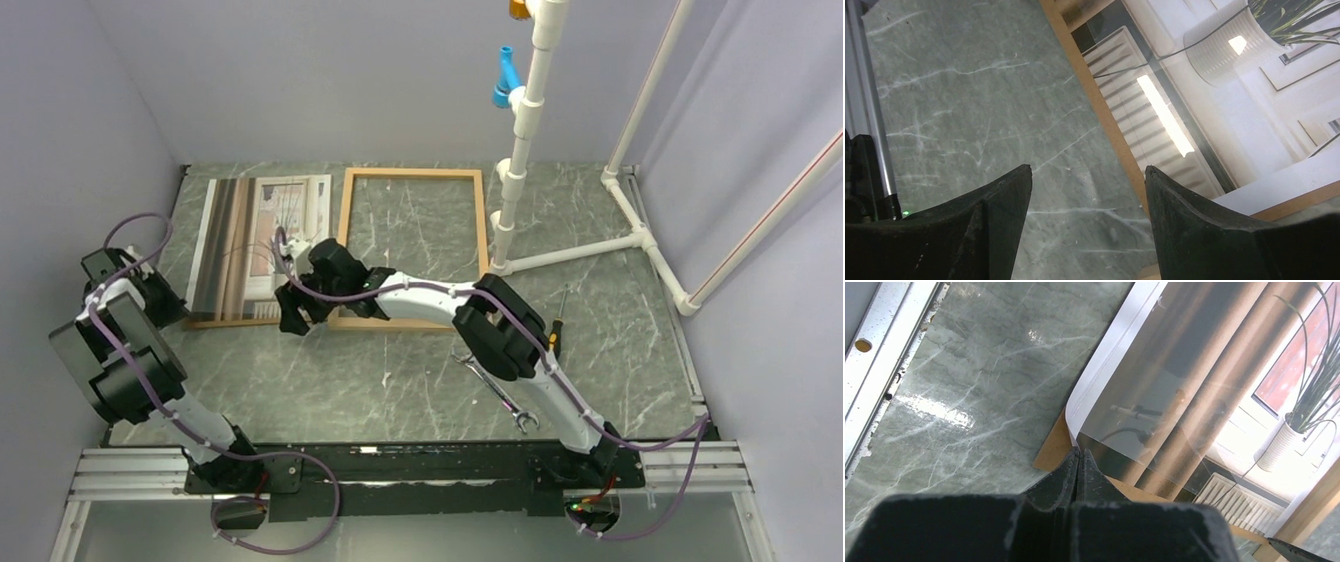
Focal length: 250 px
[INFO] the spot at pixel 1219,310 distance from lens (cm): 16
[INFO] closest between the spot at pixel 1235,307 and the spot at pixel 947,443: spot at pixel 947,443
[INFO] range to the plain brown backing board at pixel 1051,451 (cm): 16
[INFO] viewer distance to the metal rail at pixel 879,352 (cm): 13
